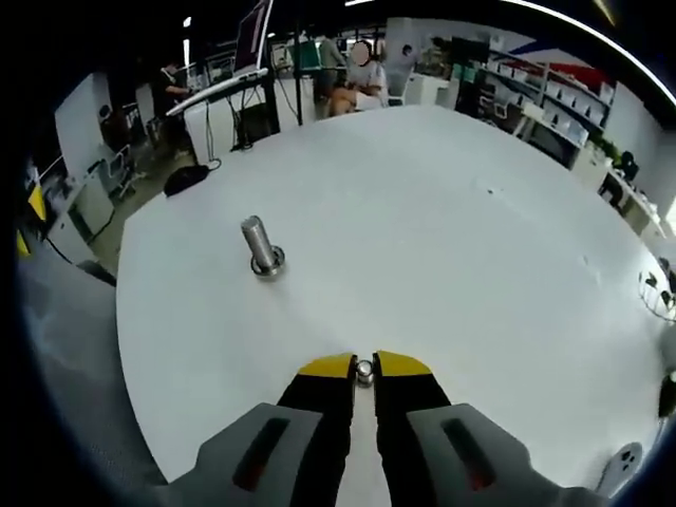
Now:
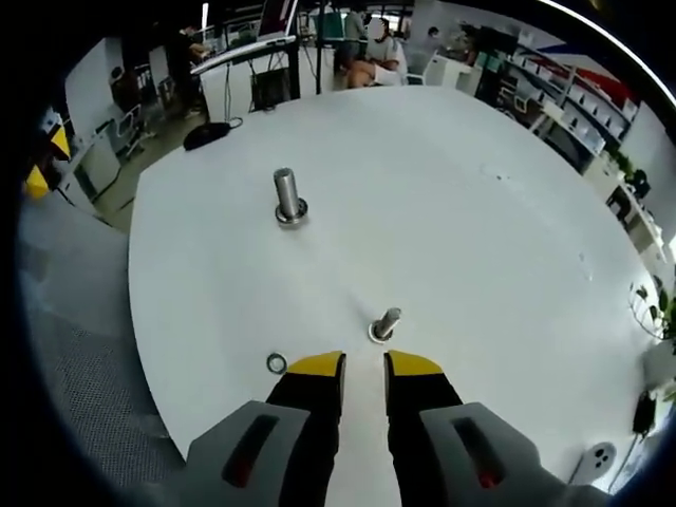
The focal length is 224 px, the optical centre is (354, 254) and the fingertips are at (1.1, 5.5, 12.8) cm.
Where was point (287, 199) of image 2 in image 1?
[260, 250]
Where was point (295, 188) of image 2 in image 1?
[266, 237]
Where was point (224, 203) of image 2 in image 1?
[201, 254]
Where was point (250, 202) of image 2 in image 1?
[227, 252]
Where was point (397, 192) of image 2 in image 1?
[383, 225]
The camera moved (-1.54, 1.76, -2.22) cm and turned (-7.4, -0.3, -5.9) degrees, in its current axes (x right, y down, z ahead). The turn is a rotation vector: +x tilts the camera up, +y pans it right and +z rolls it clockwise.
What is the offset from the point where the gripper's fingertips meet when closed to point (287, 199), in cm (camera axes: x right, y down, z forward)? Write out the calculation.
In image 1: (260, 250)
Lens distortion: too large to triangulate
Estimated depth ≈ 20.3 cm
Right of the camera ≈ -6.3 cm
Down from the camera ≈ -5.3 cm
Offset = (right, down, depth) − fingertips = (-6.3, -5.3, 20.3) − (1.1, 5.5, 12.8) = (-7.4, -10.8, 7.5) cm
Would the fingertips close on that exact spot? no
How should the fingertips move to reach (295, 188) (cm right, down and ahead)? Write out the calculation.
In image 1: (266, 237)
Lens distortion: small
Corrected for the turn = (266, 237) rotated by (7.4, 0.3, 5.9) degrees = (269, 198)
Parallax in x = 269 − 295 = -26 px
Pixels from centre = 269 − 354 = -85 px
Depth = (focal length × move right − pixels from centre × move ahead) / parallax = (224 × (-1.54) − (-85) × (-2.22)) / (-26) = (-344.96 − 188.7) / (-26) = -533.66 / (-26) = 20.5 cm
Right of the camera ≈ -5.7 cm
Down from the camera ≈ -6.3 cm
Offset = (right, down, depth) − fingertips = (-5.7, -6.3, 20.5) − (1.1, 5.5, 12.8) = (-6.8, -11.8, 7.7) cm
Would the fingertips close on that exact spot? no
